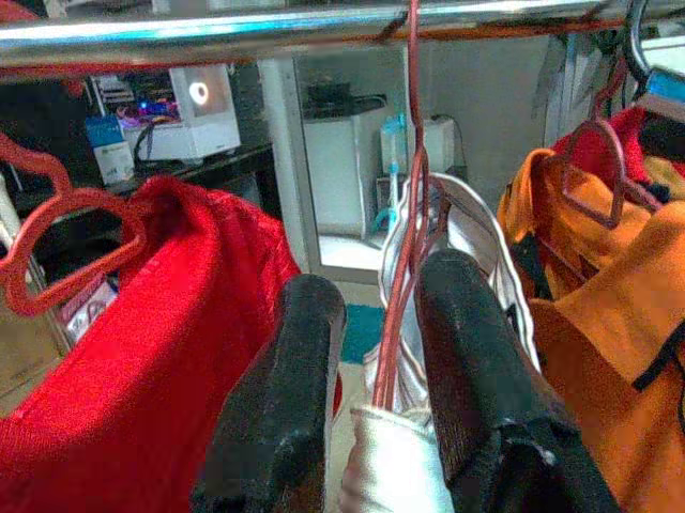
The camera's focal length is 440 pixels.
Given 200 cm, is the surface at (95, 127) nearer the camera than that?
Yes.
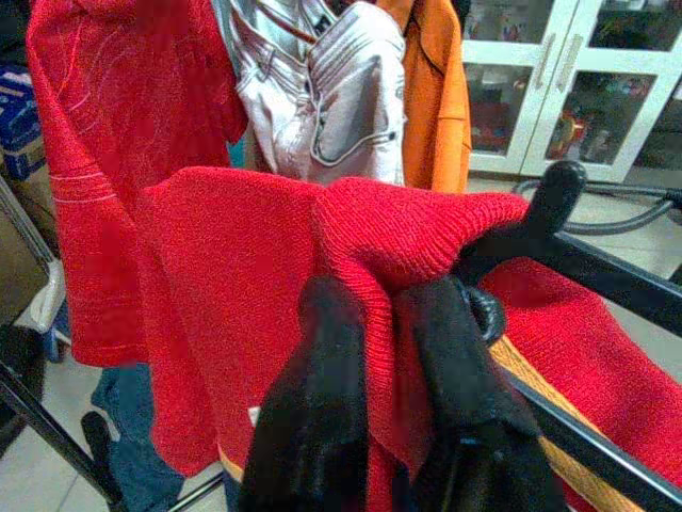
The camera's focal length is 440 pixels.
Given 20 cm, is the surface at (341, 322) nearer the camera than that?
Yes.
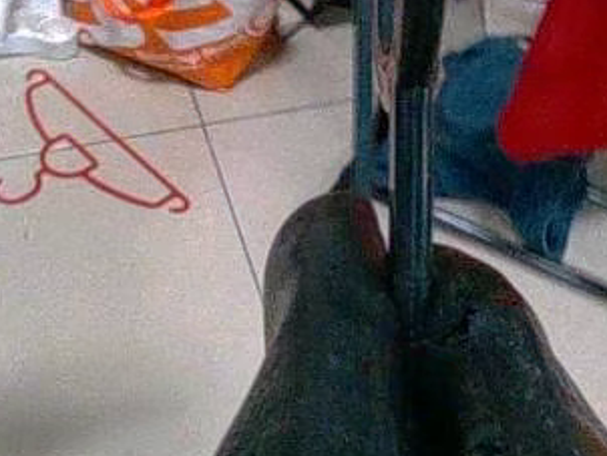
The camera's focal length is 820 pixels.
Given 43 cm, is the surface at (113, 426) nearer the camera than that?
No.
